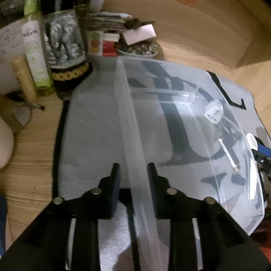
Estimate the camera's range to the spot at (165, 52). roughly 33.9 centimeters
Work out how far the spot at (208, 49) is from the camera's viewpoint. roughly 32.5 centimeters
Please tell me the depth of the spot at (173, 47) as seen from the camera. roughly 32.3 centimeters
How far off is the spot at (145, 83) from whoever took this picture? roughly 19.2 centimeters
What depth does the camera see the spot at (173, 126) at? roughly 20.6 centimeters
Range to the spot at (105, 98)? roughly 20.7 centimeters
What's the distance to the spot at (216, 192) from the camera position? roughly 16.2 centimeters
